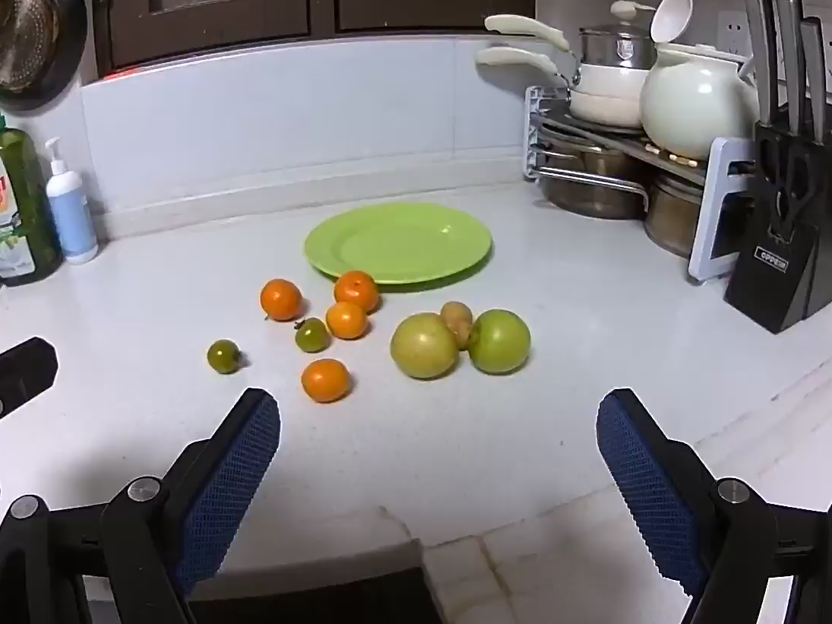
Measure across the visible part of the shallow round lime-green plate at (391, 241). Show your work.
Physical size ≈ 21.7 cm
Edges: (305, 243), (490, 243)
Apparent size = 490 − 305 = 185 px
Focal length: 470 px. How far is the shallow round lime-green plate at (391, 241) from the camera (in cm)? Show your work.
Depth = focal length × physical size ÷ apparent size = 470 × 21.7 ÷ 185 = 55.1 cm
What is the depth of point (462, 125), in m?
0.744
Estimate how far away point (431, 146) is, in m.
0.743
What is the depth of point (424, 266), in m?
0.512
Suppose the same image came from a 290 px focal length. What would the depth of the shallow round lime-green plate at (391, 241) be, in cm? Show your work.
Depth = focal length × physical size ÷ apparent size = 290 × 21.7 ÷ 185 = 34.0 cm
